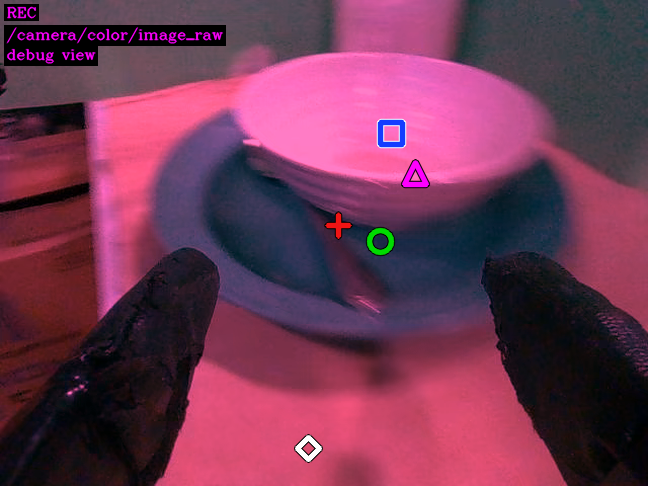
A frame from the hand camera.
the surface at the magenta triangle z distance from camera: 24.0 cm
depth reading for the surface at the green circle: 20.8 cm
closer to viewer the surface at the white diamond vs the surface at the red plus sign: the surface at the white diamond
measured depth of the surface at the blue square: 25.2 cm
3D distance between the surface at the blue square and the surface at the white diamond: 18.1 cm
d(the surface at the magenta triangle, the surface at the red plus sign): 6.2 cm
